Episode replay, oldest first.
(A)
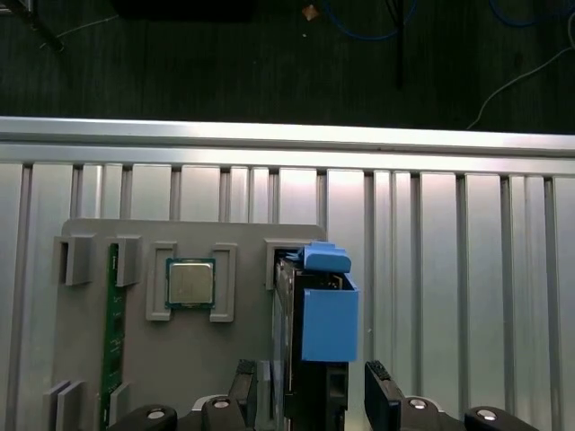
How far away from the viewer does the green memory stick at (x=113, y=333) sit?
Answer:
~0.250 m
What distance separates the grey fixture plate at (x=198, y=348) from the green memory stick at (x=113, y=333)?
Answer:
~0.061 m
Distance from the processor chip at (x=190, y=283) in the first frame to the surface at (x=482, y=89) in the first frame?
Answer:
~1.219 m
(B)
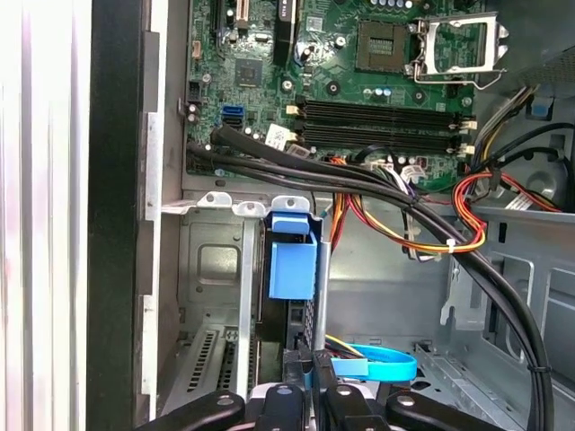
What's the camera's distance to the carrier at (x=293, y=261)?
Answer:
~0.165 m
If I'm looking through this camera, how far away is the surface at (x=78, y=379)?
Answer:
~0.321 m
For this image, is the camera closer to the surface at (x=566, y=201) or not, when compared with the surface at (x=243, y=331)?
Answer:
No
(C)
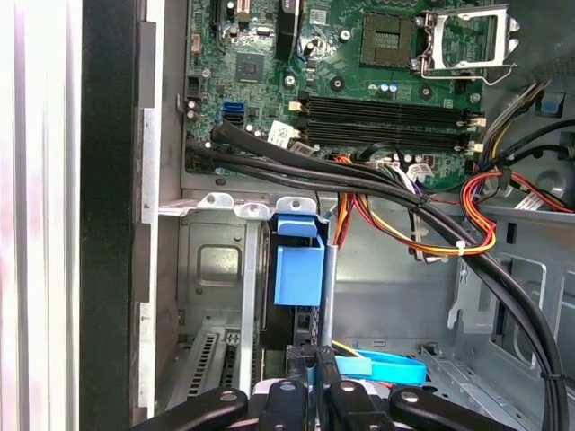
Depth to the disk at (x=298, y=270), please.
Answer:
~0.156 m
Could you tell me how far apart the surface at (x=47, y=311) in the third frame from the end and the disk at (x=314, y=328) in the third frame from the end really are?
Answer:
~0.241 m
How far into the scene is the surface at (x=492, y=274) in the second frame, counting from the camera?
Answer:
~0.225 m
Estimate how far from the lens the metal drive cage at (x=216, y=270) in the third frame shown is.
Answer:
~0.309 m
